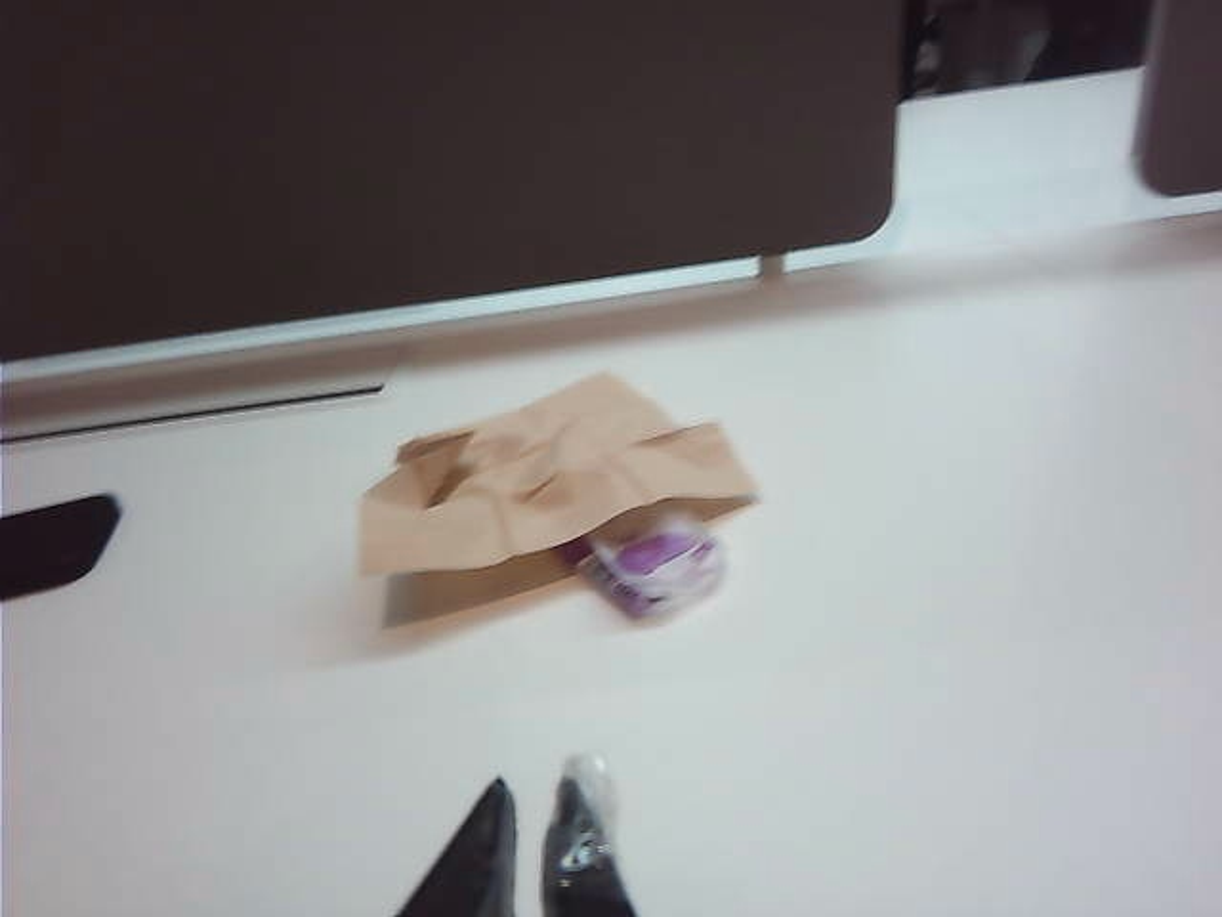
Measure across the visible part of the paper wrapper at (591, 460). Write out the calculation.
Real span ≈ 19.1 cm
Endpoints: (361, 513), (720, 431)
Apparent span = √((720 - 361)² + (513 - 431)²) = 368 px
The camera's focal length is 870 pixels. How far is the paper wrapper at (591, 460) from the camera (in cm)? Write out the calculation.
Distance = focal length · real span / apparent span = 870 · 19.1 / 368 = 45.2 cm
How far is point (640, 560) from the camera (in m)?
0.400
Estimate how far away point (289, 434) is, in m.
0.605
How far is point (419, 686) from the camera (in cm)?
36.6
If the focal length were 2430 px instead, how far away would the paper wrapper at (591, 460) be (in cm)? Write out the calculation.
Distance = focal length · real span / apparent span = 2430 · 19.1 / 368 = 126.1 cm
